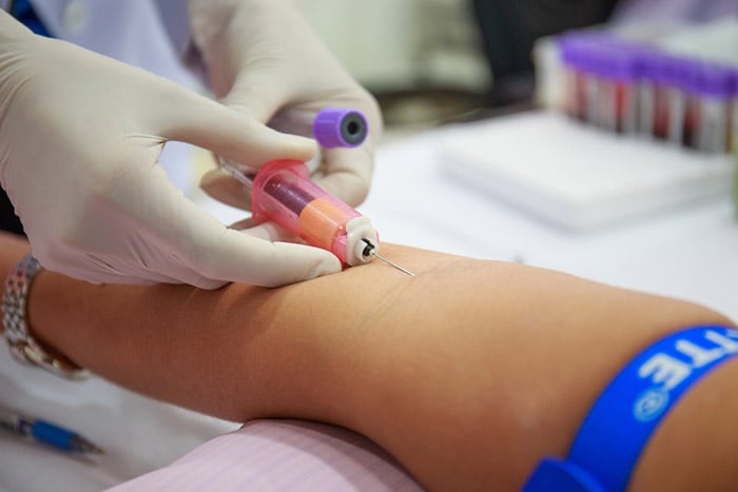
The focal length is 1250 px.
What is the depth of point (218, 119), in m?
0.47
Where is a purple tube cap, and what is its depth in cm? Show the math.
Location: (340, 128)
Opposite edges: (313, 128), (368, 128)
Size in the image = 368 - 313 = 55 px
Physical size ~ 2.2 cm
Depth = focal length * physical size / size in the image = 1250 * 2.2 / 55 = 50.0 cm
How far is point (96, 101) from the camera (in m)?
0.46
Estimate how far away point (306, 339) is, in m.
0.45
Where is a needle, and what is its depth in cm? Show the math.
Location: (383, 258)
Opposite edges: (362, 239), (413, 276)
Size in the image = sqrt((413 - 362)**2 + (276 - 239)**2) = 63 px
Physical size ~ 2.4 cm
Depth = focal length * physical size / size in the image = 1250 * 2.4 / 63 = 47.6 cm
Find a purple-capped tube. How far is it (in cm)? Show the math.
Location: (617, 86)
Opposite edges: (616, 40), (618, 132)
Size in the image = sqrt((618 - 616)**2 + (132 - 40)**2) = 92 px
Physical size ~ 5.9 cm
Depth = focal length * physical size / size in the image = 1250 * 5.9 / 92 = 80.2 cm
